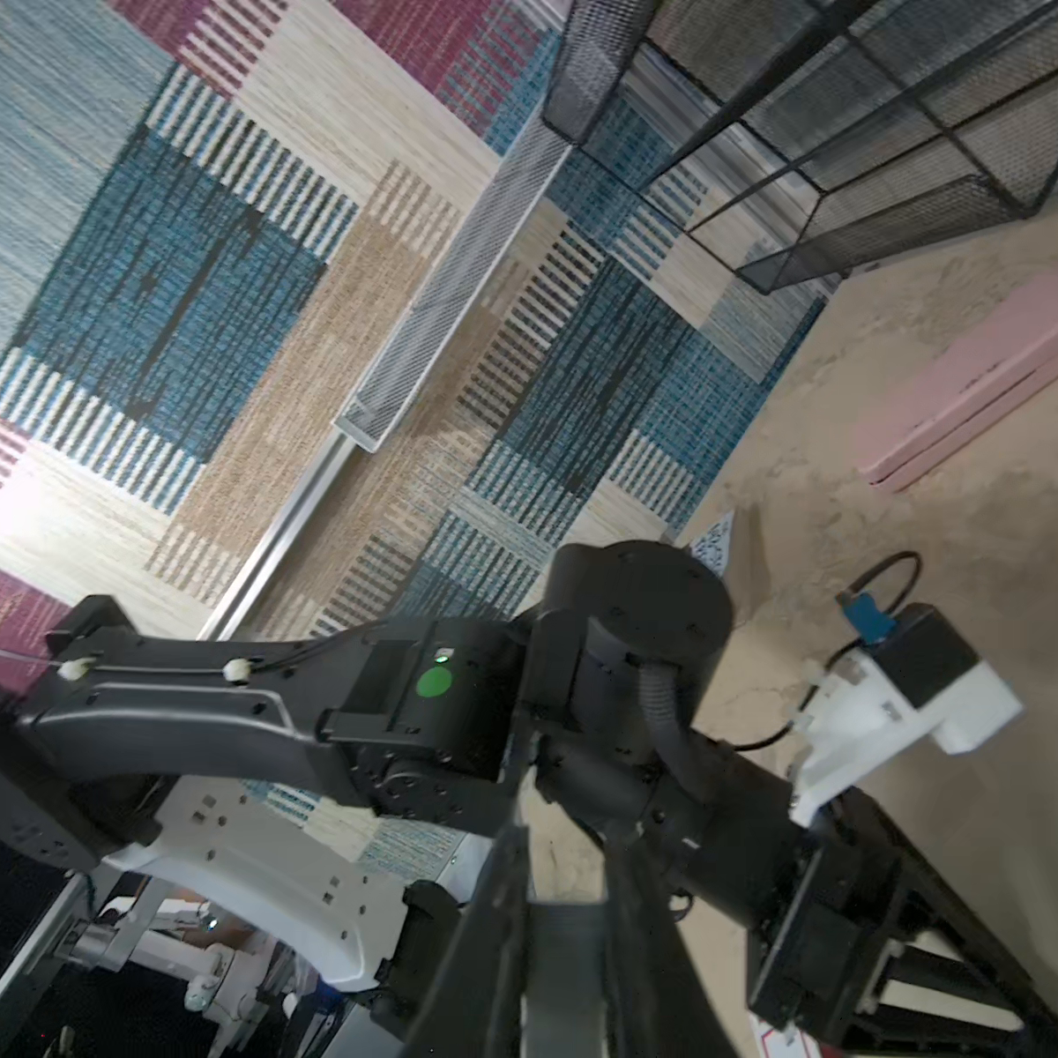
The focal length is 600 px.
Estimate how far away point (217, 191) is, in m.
0.637
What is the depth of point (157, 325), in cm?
64.8
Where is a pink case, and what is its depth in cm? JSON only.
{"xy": [1048, 324], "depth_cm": 36.5}
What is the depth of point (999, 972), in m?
0.208
